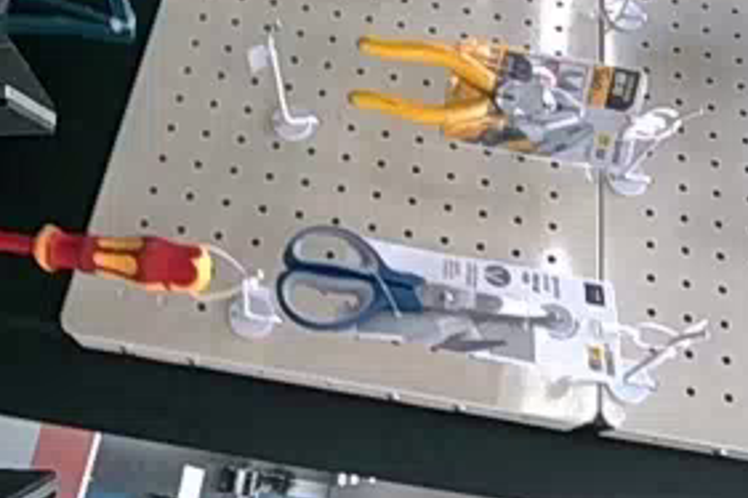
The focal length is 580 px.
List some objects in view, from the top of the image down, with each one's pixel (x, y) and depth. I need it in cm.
1. yellow pliers: [469, 110], 39.6 cm
2. white metal hook: [288, 121], 46.9 cm
3. white metal hook: [642, 134], 41.7 cm
4. blue scissors: [374, 288], 34.3 cm
5. white metal hook: [254, 315], 41.9 cm
6. white metal hook: [658, 342], 43.9 cm

